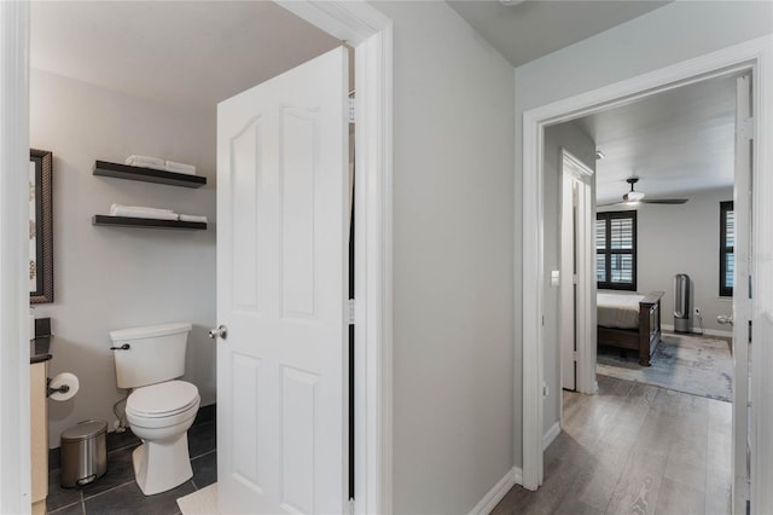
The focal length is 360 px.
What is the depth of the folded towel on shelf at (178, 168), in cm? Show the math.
Endpoints: (164, 165), (196, 170)
Real span ≈ 22.9 cm
Span in the image = sqrt((196 - 164)^2 + (170 - 165)^2) = 32 px
Distance = focal length * real span / span in the image = 360 * 22.9 / 32 = 257.6 cm
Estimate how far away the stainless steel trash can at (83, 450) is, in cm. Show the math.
Endpoints: (83, 421), (83, 486)
Real span ≈ 37.3 cm
Span in the image = 486 - 421 = 65 px
Distance = focal length * real span / span in the image = 360 * 37.3 / 65 = 206.6 cm
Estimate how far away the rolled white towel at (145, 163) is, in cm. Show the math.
Endpoints: (125, 159), (165, 164)
Real span ≈ 27.5 cm
Span in the image = sqrt((165 - 125)^2 + (164 - 159)^2) = 40 px
Distance = focal length * real span / span in the image = 360 * 27.5 / 40 = 247.5 cm
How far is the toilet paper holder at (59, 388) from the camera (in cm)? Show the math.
Endpoints: (46, 387), (69, 387)
Real span ≈ 12.9 cm
Span in the image = 69 - 46 = 23 px
Distance = focal length * real span / span in the image = 360 * 12.9 / 23 = 201.9 cm
